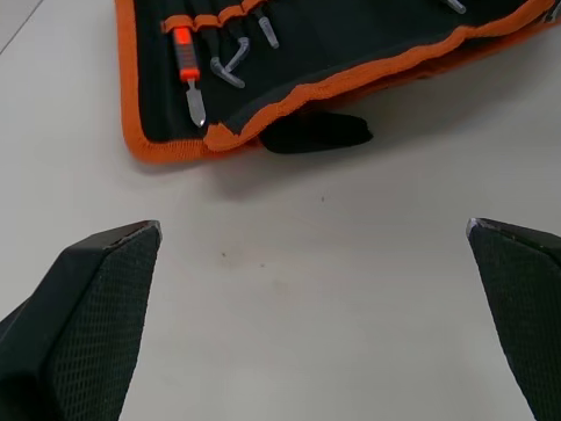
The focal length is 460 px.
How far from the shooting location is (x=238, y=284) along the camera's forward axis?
161mm

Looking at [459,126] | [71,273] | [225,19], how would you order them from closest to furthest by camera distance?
[71,273]
[459,126]
[225,19]

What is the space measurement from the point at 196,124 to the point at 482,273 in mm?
145

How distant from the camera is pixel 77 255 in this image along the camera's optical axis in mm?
72

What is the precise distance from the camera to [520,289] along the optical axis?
0.271ft

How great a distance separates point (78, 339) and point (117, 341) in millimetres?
15

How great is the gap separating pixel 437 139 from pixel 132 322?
5.52 inches

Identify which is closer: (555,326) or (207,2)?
(555,326)

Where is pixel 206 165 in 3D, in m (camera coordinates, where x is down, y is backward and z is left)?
(-0.020, -0.196, 0.032)

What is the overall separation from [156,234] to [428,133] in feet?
0.42

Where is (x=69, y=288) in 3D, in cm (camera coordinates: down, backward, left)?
(1.1, -6.5, 3.0)

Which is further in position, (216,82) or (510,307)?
(216,82)

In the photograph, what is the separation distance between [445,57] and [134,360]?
16.9 centimetres

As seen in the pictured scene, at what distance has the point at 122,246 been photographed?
7.9 cm

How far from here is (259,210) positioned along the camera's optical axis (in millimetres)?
179

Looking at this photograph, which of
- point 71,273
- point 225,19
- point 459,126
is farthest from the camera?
point 225,19

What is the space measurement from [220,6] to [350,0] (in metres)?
0.07

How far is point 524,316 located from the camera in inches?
3.23

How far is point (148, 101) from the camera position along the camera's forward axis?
0.698ft

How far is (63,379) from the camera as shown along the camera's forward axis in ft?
0.19

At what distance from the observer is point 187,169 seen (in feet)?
0.64

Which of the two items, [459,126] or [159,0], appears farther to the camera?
[159,0]

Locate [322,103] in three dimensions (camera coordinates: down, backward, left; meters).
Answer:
(-0.047, -0.201, -0.018)
